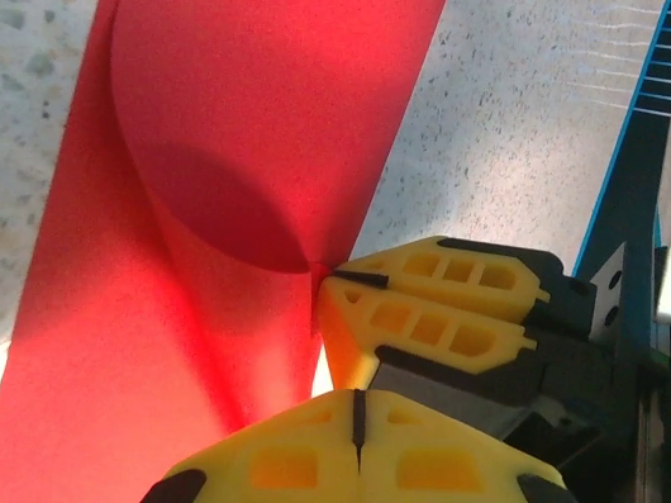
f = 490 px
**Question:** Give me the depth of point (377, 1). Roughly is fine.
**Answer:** 13 centimetres.

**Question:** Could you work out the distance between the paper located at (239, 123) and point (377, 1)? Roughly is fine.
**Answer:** 6 centimetres.

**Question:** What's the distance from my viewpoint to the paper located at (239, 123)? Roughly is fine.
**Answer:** 11 centimetres.

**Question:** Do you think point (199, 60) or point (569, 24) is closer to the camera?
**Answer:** Point (199, 60).

